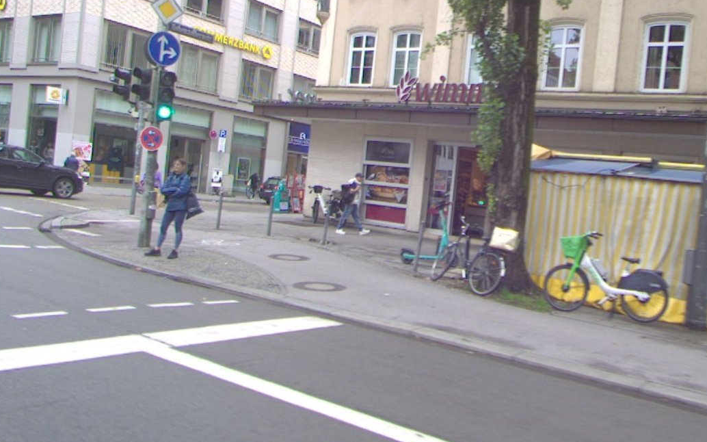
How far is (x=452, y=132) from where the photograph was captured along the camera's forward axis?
1937 cm

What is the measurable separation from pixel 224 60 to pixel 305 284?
29.8 m

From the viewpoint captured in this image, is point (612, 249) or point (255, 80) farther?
point (255, 80)

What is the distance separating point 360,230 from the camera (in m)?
19.2

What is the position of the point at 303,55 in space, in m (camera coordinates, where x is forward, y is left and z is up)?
(42.42, 2.99, 9.88)

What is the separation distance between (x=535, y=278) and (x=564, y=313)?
1953 millimetres

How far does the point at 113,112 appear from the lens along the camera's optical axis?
112 ft

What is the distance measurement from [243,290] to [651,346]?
5.42m

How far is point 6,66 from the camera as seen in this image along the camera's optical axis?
3616cm

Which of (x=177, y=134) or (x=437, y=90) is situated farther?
(x=177, y=134)

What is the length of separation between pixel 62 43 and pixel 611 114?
2647 cm

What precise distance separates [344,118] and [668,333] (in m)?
13.3

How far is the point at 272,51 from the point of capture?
4046 centimetres

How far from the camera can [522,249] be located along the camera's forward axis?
10.7 metres

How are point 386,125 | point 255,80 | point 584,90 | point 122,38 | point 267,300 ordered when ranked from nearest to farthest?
point 267,300
point 584,90
point 386,125
point 122,38
point 255,80

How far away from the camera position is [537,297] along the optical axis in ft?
34.4

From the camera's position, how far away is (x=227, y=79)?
38310 mm

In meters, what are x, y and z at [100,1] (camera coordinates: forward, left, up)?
(32.44, 11.29, 9.63)

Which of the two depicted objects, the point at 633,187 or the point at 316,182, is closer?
the point at 633,187

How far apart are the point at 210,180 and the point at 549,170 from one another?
29.5 m

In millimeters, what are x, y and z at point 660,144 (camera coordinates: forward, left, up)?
(15595, -7519, 1795)

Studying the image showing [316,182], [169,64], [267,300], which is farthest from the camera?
[316,182]

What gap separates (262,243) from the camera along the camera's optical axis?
15.1 metres
